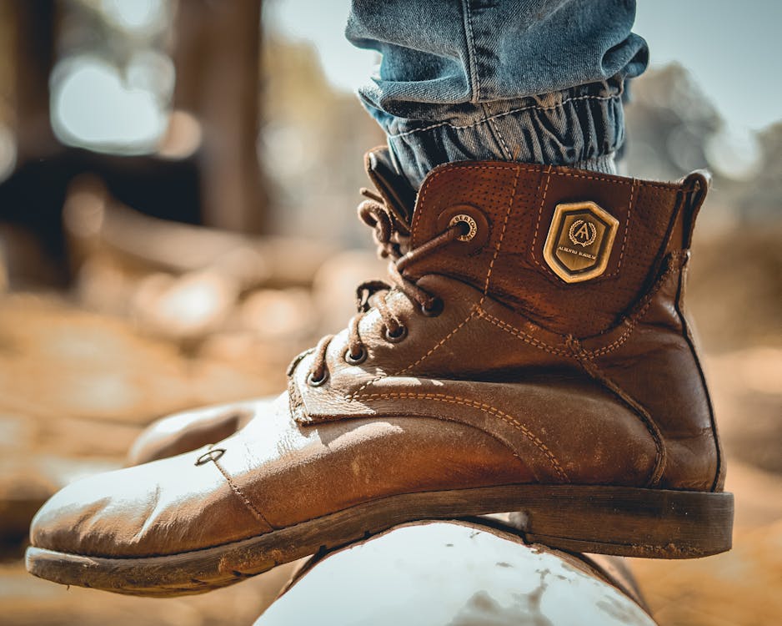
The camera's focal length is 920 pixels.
Width of the gold logo badge seen at 579,241 please. Give it in centimeters. Number only.
3.6

bigger one? the brown leather boot seen at 452,396 vs the denim cuff seen at 512,131
brown leather boot

Measure the rubber outsole seen at 365,520 for me, longest side. Give it in centimeters. Number only.
29.9

